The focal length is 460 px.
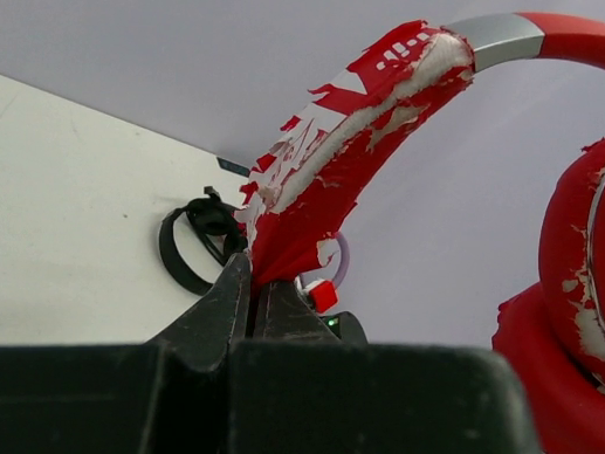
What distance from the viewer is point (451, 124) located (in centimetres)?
90.3

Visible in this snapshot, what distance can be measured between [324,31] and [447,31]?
78.9 cm

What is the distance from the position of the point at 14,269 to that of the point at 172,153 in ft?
1.37

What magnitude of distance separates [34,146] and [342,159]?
0.65m

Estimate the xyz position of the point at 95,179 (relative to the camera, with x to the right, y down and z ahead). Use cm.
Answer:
(-31.5, -7.2, 68.0)

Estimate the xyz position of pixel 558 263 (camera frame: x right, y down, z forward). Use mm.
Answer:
(85, 12, 157)

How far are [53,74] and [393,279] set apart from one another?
2.299 feet

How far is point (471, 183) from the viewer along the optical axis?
0.86 meters

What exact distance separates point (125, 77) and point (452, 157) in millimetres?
610

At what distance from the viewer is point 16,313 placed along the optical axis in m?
0.48

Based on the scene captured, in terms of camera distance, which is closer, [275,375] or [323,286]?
[275,375]

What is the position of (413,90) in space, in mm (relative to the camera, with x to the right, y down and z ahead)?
(24, -29, 98)

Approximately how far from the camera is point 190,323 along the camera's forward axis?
0.298 ft

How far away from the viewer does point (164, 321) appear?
0.64 metres

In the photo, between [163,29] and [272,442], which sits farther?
[163,29]

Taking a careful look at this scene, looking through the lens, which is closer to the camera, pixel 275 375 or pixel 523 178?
pixel 275 375

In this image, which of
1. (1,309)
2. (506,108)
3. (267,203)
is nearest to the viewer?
(267,203)

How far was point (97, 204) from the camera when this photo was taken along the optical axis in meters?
0.66

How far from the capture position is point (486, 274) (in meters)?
0.83

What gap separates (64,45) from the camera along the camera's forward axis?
650mm

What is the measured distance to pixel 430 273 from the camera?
0.88 meters

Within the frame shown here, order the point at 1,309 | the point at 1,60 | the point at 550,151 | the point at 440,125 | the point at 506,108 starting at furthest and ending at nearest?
the point at 440,125
the point at 506,108
the point at 550,151
the point at 1,60
the point at 1,309

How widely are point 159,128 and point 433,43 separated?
33.14 inches
